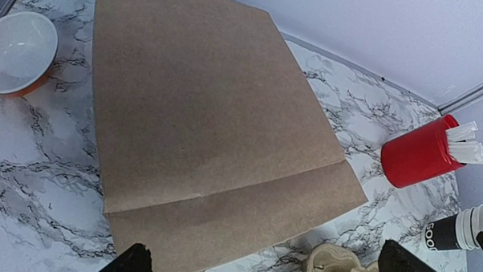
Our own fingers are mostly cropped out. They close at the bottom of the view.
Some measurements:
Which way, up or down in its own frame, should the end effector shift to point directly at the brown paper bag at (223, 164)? down
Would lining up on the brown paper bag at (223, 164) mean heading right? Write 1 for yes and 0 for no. 0
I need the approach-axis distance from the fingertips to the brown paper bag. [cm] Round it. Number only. 13
